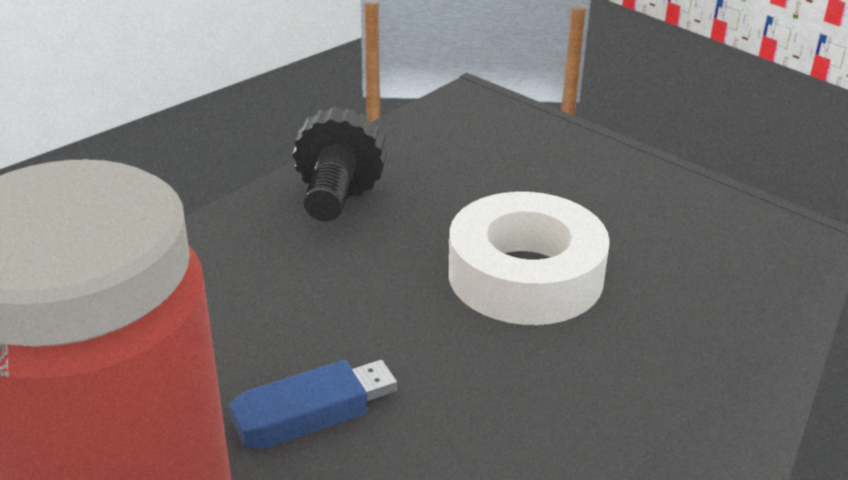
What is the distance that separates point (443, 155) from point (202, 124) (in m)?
2.842

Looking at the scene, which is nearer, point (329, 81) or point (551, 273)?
point (551, 273)

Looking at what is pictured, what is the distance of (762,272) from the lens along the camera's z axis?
407 mm

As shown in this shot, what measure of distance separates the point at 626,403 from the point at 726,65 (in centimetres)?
345.5

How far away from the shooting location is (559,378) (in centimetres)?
35.7

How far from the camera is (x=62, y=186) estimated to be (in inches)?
9.58

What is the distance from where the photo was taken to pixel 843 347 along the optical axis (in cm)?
240.0

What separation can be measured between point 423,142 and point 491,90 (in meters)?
0.063

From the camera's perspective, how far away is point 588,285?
0.379m

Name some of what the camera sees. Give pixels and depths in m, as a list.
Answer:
- USB stick (308,402): 0.331 m

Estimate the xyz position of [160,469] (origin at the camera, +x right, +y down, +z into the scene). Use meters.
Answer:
(-0.062, 0.054, 0.247)

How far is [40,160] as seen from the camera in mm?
3031

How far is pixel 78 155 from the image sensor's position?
3056mm

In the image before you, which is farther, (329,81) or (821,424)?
(329,81)

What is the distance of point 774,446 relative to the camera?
45.7 centimetres

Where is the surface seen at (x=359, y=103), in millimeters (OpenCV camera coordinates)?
(-206, -435, 3340)

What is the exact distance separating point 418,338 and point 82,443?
16.0 cm

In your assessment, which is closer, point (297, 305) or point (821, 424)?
point (297, 305)
